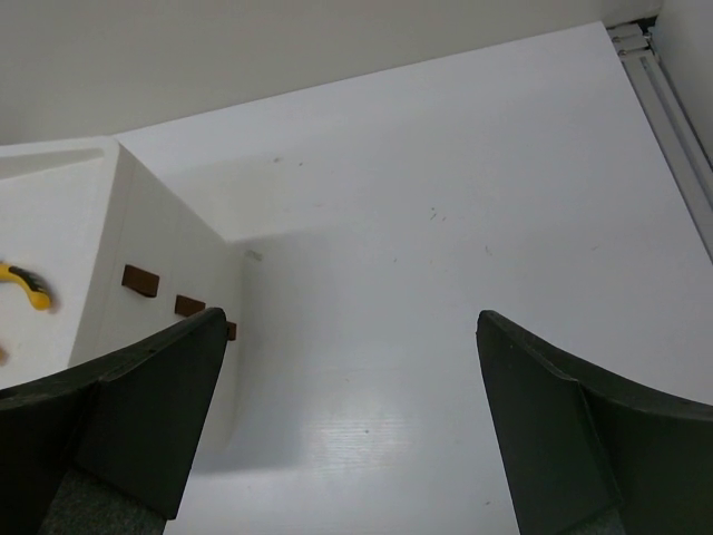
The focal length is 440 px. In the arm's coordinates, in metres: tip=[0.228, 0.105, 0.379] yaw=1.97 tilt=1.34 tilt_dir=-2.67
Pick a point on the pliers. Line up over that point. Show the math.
Pliers: at (27, 287)
Where the gripper would land: (454, 429)
Error right in the picture: about -0.310 m
Error up in the picture: about 0.088 m
Picture right, in the arm's axes = (cos(yaw), sin(yaw)) = (cos(1.97), sin(1.97)) = (-0.389, 0.921)
Picture up, in the arm's axes = (-sin(yaw), cos(yaw)) = (-0.921, -0.389)
Move = error right * picture right + error up * picture up = -0.310 * (-0.389, 0.921) + 0.088 * (-0.921, -0.389) = (0.040, -0.320) m
Goal = tip + move = (0.228, 0.105) + (0.040, -0.320) = (0.268, -0.215) m
Distance to move = sqrt(0.040^2 + (-0.320)^2) = 0.322 m
Lined up before moving (within 0.02 m)? 0.322 >= 0.02, so no
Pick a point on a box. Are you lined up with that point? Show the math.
Box: at (56, 212)
Where the gripper would land: (454, 429)
Error right in the picture: about -0.324 m
Error up in the picture: about 0.168 m
Picture right, in the arm's axes = (cos(yaw), sin(yaw)) = (cos(1.97), sin(1.97)) = (-0.389, 0.921)
Picture up, in the arm's axes = (-sin(yaw), cos(yaw)) = (-0.921, -0.389)
Move = error right * picture right + error up * picture up = -0.324 * (-0.389, 0.921) + 0.168 * (-0.921, -0.389) = (-0.029, -0.364) m
Goal = tip + move = (0.228, 0.105) + (-0.029, -0.364) = (0.199, -0.259) m
Distance to move = sqrt((-0.029)^2 + (-0.364)^2) = 0.365 m
Lined up (within 0.02 m)? 0.365 >= 0.02, so no
